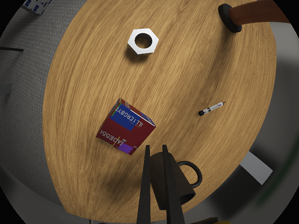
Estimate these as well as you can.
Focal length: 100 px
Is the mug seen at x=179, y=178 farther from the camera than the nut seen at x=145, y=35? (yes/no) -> yes
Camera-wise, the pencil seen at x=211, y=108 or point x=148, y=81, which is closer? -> point x=148, y=81
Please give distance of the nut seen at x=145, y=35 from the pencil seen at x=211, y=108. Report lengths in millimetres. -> 189 millimetres
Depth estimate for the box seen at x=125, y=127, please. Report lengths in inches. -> 5.6 inches
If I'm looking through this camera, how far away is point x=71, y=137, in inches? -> 6.2 inches
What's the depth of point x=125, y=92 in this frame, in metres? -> 0.157 metres
